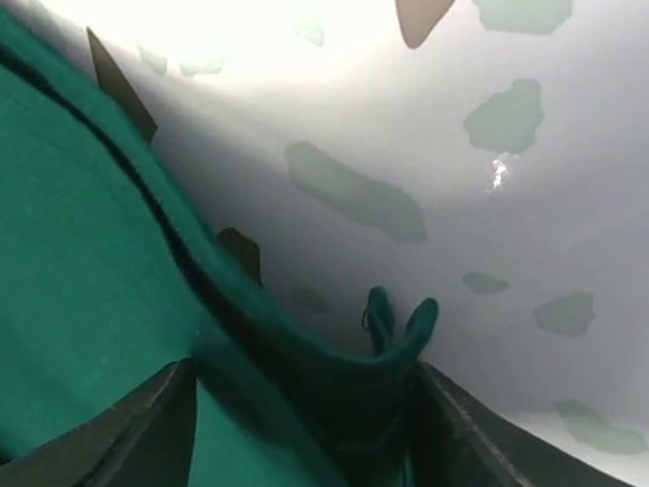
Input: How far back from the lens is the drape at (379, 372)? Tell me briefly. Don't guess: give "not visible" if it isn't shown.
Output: About 14.4 centimeters from the camera.
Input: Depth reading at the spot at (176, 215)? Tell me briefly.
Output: Maybe 14.8 centimeters.
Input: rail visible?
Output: no
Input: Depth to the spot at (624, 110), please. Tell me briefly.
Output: The spot at (624, 110) sits about 10.6 centimeters away.
